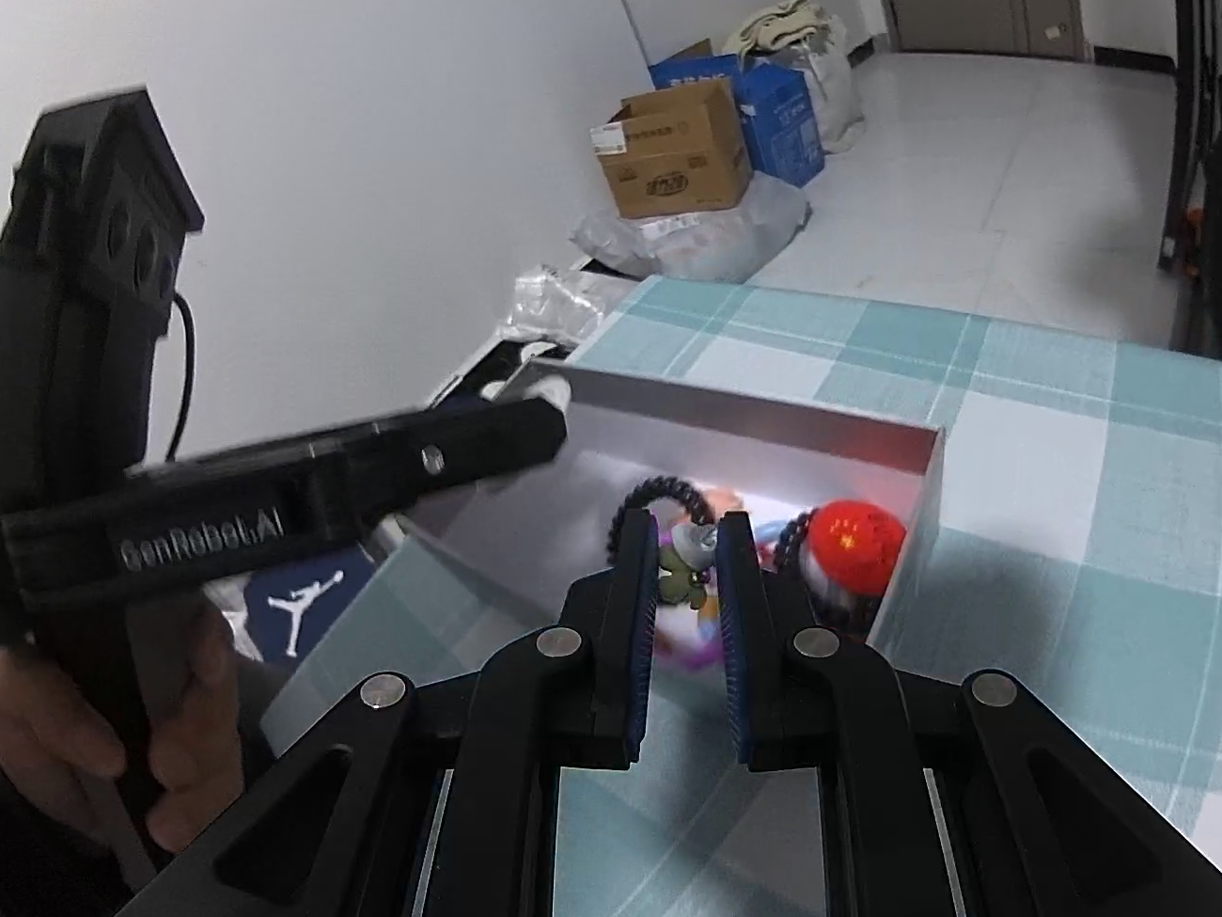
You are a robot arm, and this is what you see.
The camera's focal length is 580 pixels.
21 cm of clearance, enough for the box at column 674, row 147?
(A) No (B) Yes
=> A
